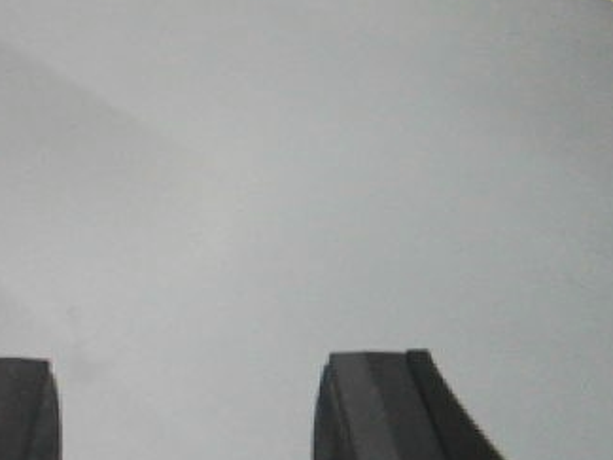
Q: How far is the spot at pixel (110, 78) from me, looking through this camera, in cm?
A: 190.0 cm
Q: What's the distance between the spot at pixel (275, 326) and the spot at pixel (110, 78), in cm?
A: 74.7 cm
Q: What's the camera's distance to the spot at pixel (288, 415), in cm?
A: 131.0 cm
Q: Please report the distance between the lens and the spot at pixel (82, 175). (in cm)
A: 164.3 cm
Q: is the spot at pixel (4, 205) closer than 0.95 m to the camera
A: no
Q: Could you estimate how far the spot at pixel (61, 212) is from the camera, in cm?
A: 155.8 cm
